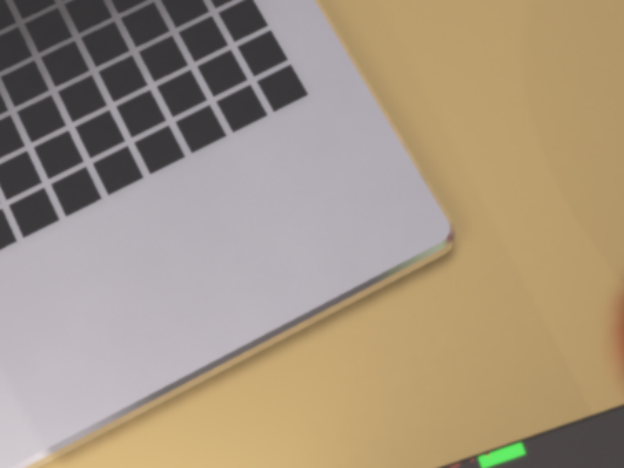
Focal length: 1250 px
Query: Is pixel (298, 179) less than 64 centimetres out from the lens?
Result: yes
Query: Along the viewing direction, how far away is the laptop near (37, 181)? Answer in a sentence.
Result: Judging by eye, the laptop near (37, 181) is 51.9 centimetres from the camera.
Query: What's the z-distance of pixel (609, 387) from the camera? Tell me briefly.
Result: The depth of pixel (609, 387) is 47.7 centimetres.
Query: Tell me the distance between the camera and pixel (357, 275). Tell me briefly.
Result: From the lens, pixel (357, 275) is about 49.1 centimetres away.
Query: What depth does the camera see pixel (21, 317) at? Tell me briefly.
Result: Looking through the camera, pixel (21, 317) is about 49.9 centimetres away.
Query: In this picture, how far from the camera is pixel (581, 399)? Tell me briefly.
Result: From the lens, pixel (581, 399) is about 47.7 centimetres away.
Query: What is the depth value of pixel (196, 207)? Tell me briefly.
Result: The depth at pixel (196, 207) is 50.8 centimetres.
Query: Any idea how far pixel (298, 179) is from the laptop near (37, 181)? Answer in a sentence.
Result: A string stretched from pixel (298, 179) to the laptop near (37, 181) would measure 10.8 centimetres.
